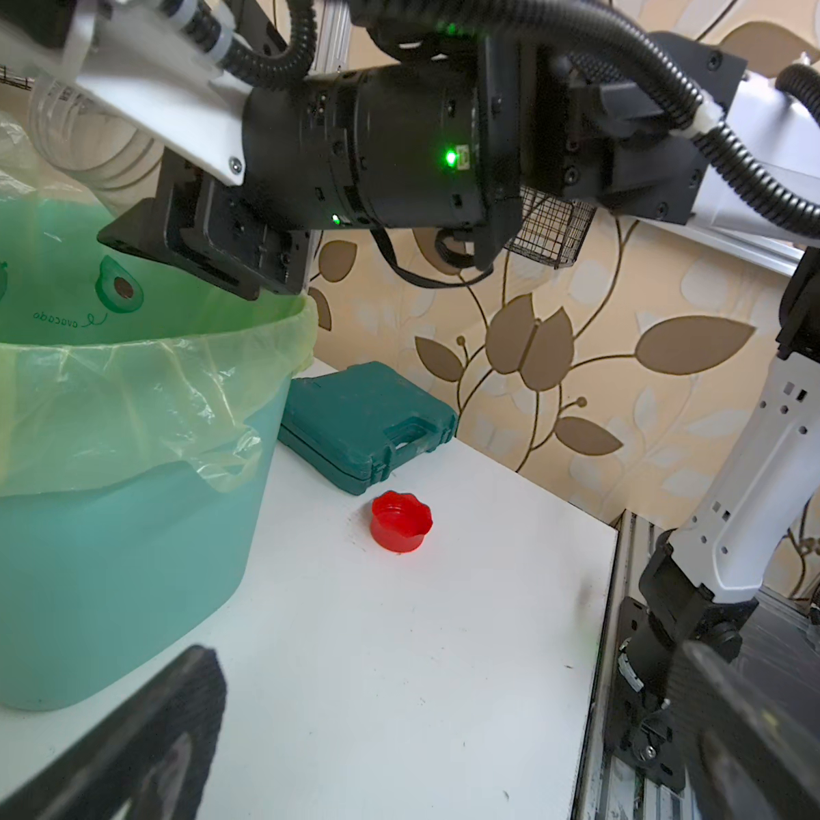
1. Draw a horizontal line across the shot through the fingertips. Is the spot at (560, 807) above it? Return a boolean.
False.
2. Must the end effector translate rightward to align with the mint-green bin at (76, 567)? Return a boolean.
False
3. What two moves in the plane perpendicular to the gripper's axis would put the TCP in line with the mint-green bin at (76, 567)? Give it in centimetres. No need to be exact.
Left 20cm, down 9cm.
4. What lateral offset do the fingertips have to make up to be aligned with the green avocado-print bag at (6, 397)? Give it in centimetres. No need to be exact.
Left 17cm.
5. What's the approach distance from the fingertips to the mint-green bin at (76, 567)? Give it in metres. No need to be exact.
0.12m.
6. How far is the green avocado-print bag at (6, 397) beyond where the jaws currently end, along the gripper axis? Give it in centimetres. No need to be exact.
10cm.
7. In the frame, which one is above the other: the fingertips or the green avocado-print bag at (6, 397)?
The green avocado-print bag at (6, 397).
